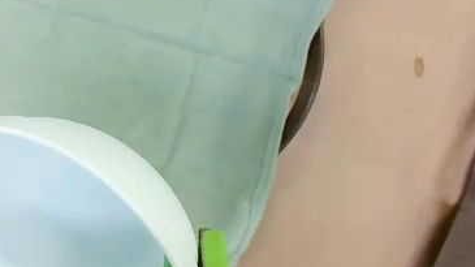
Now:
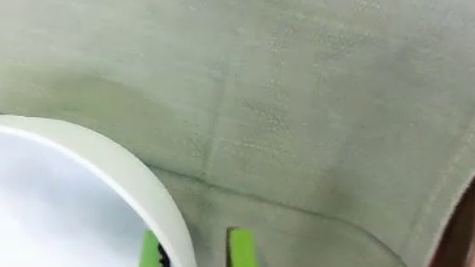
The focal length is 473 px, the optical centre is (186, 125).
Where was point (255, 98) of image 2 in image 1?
[218, 4]
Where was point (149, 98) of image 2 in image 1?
[170, 4]
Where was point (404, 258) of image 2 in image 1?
[289, 70]
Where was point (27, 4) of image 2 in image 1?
out of view
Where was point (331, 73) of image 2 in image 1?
out of view
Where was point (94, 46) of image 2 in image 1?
out of view
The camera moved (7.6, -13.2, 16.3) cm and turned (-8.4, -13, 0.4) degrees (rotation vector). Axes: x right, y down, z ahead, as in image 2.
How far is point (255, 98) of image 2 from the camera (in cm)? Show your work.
In image 1: (218, 4)
Lens distortion: small
Without the rotation = (218, 4) rotated by (8.4, 13, -0.4) degrees = (333, -82)
Disparity in y = -82 - 98 = -180 px
Pixels from centre = -82 - 125 = -207 px
Depth = (focal length * move down - pixels from centre * move ahead) / disparity = (473 * (-13.2) - (-207) * 16.3) / (-180) = (-6243.6 - (-3374.1)) / (-180) = -2869.5 / (-180) = 15.9 cm
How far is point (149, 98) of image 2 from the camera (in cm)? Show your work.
In image 1: (170, 4)
Lens distortion: small
Without the rotation = (170, 4) rotated by (8.4, 13, -0.4) degrees = (279, -77)
Disparity in y = -77 - 98 = -175 px
Pixels from centre = -77 - 125 = -202 px
Depth = (focal length * move down - pixels from centre * move ahead) / disparity = (473 * (-13.2) - (-202) * 16.3) / (-175) = (-6243.6 - (-3292.6)) / (-175) = -2951 / (-175) = 16.9 cm
